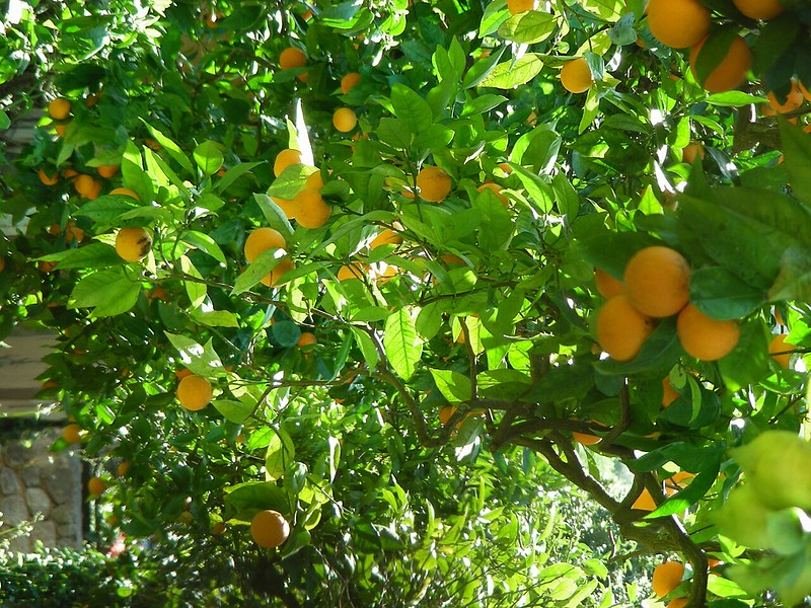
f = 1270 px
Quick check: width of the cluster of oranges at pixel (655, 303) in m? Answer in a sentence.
The span of the cluster of oranges at pixel (655, 303) from edge to edge is 0.15 m.
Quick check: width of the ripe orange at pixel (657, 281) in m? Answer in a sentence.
The span of the ripe orange at pixel (657, 281) from edge to edge is 0.07 m.
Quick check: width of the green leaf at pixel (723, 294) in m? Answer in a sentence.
The span of the green leaf at pixel (723, 294) from edge to edge is 0.05 m.
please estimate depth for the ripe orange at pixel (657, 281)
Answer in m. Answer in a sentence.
The camera sees the ripe orange at pixel (657, 281) at a depth of 1.27 m.
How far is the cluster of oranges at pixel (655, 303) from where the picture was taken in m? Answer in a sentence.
The estimated depth of the cluster of oranges at pixel (655, 303) from the camera is 1.28 m.
